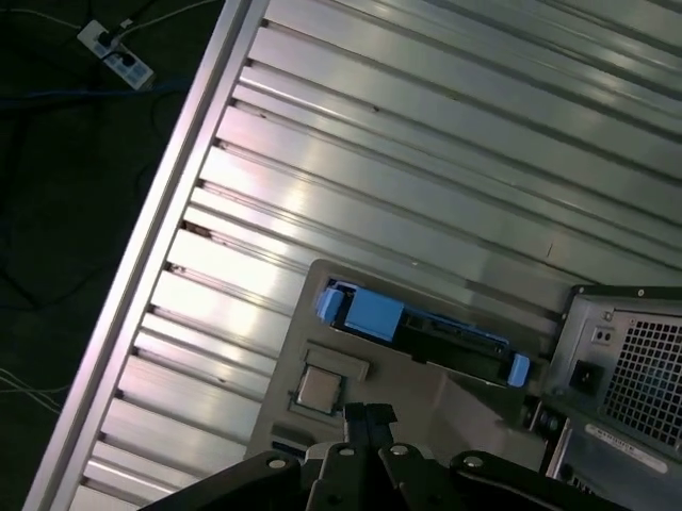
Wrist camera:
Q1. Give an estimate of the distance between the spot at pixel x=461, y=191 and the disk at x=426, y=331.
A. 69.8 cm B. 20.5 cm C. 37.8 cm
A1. B.

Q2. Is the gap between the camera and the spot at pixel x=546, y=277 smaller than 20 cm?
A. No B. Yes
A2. A.

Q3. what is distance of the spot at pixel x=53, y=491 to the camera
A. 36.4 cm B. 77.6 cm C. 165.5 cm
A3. A.

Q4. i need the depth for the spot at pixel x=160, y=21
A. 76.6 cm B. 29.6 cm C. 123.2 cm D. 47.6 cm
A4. C.

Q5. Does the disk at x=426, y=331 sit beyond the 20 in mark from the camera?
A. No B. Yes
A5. A.

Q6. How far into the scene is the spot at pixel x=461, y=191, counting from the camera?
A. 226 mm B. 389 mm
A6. B.

